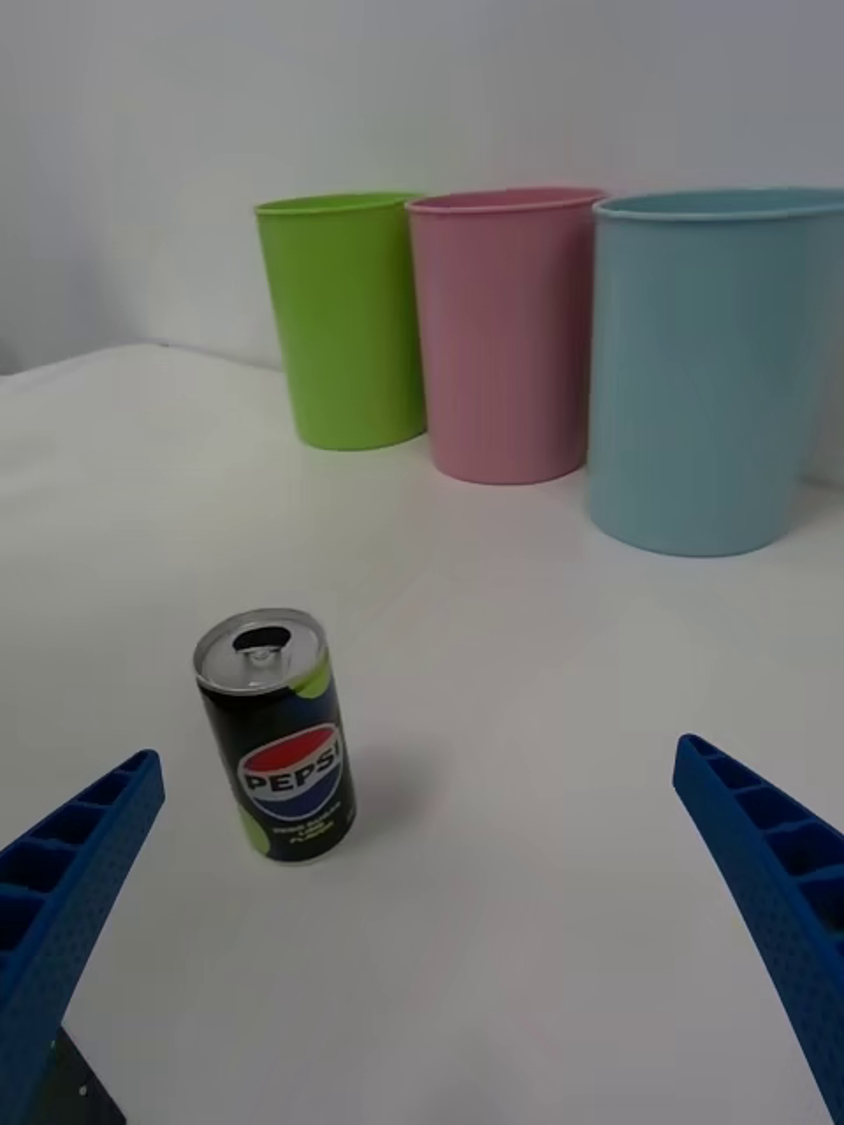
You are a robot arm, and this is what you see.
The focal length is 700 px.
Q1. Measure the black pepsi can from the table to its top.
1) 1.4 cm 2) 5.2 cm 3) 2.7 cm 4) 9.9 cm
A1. 4

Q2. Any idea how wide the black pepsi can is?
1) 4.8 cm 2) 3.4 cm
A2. 1

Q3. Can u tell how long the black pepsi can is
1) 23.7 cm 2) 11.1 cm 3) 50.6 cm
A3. 2

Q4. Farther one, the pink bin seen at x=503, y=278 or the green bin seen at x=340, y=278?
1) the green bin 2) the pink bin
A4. 1

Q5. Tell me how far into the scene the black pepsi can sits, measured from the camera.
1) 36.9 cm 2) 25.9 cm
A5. 2

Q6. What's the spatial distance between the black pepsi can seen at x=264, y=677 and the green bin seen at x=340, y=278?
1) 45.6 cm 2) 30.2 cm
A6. 1

